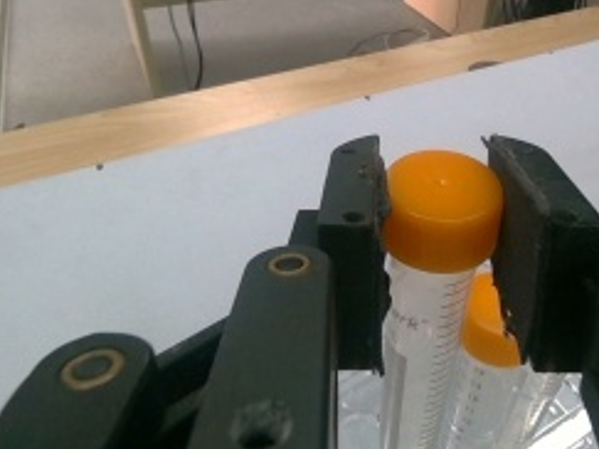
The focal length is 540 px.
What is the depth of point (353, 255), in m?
0.08
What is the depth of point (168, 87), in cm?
171.9
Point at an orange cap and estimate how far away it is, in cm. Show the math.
Pixel: (447, 191)
Opposite edges: (392, 207), (498, 216)
Size in the image = √((498 − 392)² + (216 − 207)²) = 106 px
Real size ≈ 1.9 cm
Depth = focal length × real size / size in the image = 540 × 1.9 / 106 = 9.7 cm
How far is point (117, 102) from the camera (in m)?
1.68
